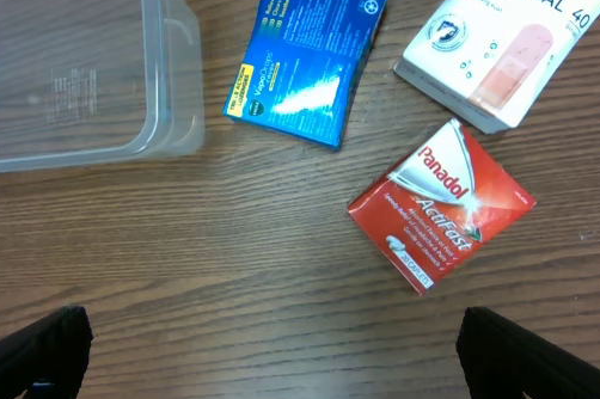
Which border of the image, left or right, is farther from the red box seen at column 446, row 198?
Left
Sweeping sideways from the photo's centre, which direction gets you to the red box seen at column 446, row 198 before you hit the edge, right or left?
Right
